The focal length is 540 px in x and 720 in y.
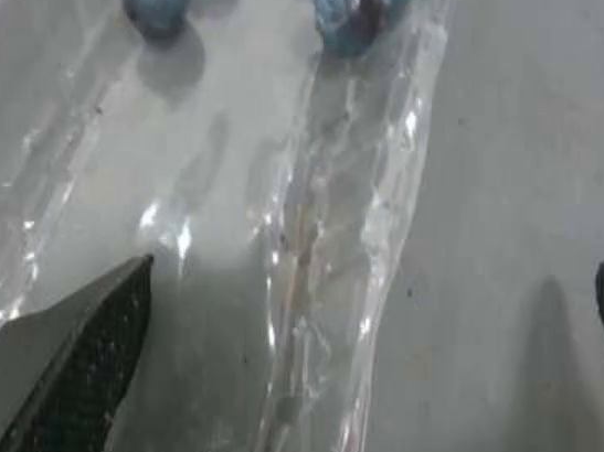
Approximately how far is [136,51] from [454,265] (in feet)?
0.33

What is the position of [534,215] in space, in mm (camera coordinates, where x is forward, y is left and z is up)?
(142, -63, 2)

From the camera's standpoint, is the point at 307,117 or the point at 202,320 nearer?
the point at 202,320

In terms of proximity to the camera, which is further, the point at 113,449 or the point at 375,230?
the point at 375,230

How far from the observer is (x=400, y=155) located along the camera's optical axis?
0.15m

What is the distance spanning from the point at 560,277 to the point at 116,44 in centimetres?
13.2

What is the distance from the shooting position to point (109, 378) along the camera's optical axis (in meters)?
0.10

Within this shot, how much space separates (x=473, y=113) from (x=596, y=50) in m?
0.05

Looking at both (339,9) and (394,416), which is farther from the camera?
(339,9)

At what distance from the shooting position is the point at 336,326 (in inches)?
4.93

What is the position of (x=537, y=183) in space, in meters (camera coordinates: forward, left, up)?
(0.146, -0.066, 0.009)

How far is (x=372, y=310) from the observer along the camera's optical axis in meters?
0.13

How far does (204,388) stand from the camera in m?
0.12

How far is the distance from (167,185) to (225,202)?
15 millimetres

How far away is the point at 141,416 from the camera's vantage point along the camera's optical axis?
0.374 feet

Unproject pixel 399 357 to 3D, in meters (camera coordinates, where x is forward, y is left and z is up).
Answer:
(0.123, -0.023, -0.023)

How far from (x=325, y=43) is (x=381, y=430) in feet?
0.28

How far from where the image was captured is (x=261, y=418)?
0.379ft

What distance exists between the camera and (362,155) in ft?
0.48

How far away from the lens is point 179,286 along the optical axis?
0.13 meters

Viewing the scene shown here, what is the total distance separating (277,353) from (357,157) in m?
0.05
